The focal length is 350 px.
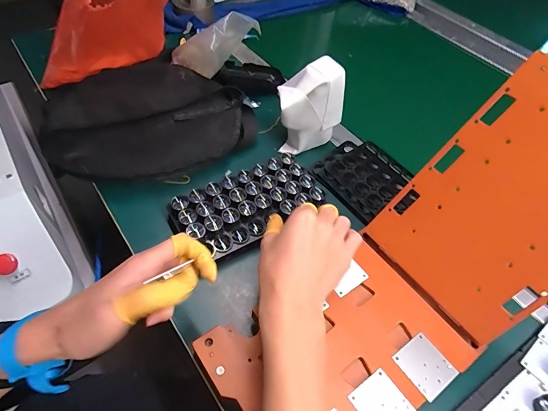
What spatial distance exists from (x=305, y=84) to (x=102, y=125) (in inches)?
11.77

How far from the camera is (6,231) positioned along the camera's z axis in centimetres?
45.6

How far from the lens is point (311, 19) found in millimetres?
1016

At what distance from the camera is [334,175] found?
51.0cm

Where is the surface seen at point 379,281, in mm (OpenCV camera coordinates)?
(116, 85, 393)

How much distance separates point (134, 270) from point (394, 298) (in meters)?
0.272

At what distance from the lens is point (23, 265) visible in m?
0.469

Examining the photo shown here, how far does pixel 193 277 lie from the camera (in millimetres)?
303

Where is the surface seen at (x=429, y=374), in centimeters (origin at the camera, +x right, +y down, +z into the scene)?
(14.6, 16.1, 34.0)

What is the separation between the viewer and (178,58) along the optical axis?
0.599 meters

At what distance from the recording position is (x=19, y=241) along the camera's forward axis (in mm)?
463

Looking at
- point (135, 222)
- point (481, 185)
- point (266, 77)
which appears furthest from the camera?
point (266, 77)

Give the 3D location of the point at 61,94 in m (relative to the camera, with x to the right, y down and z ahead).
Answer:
(-0.357, -0.185, 0.555)

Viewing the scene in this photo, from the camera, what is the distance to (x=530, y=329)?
1.372 feet

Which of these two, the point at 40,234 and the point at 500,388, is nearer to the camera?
the point at 500,388

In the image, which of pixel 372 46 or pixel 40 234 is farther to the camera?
pixel 372 46

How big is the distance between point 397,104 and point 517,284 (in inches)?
29.99

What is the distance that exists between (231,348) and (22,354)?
17.4cm

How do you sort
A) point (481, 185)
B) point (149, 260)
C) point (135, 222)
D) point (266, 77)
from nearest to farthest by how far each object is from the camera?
point (149, 260) < point (481, 185) < point (135, 222) < point (266, 77)

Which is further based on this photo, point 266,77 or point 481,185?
point 266,77

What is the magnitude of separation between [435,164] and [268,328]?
0.800 ft

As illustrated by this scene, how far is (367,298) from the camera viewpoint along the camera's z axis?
0.382m

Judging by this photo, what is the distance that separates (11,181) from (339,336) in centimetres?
49.2
